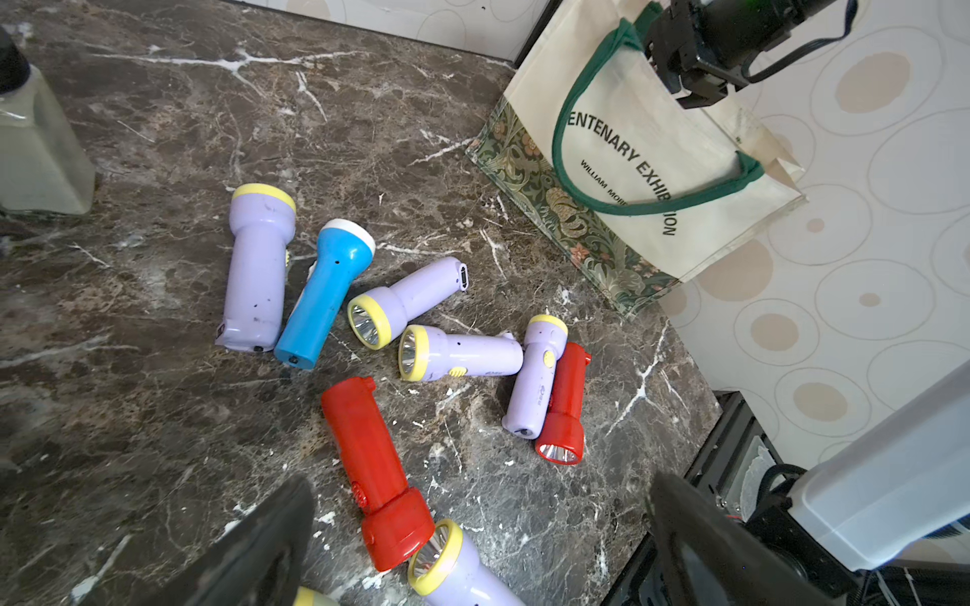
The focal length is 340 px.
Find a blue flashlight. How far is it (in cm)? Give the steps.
Location: (345, 243)
Opposite edges: (298, 367), (355, 223)
Size in the image = √((355 − 298)² + (367 − 223)²) = 155 px
Real size ≈ 11.7 cm
Distance = focal length × real size / size in the image = 340 × 11.7 / 155 = 25.7 cm
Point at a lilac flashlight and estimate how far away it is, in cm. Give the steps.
Location: (547, 331)
Opposite edges: (519, 436), (551, 316)
Size in the image = √((551 − 519)² + (436 − 316)²) = 124 px
Real size ≈ 12.1 cm
Distance = focal length × real size / size in the image = 340 × 12.1 / 124 = 33.2 cm
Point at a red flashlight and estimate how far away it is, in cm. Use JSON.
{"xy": [399, 524], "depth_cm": 22.4}
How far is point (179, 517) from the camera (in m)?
0.206
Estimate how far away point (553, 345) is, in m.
0.359
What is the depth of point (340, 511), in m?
0.246
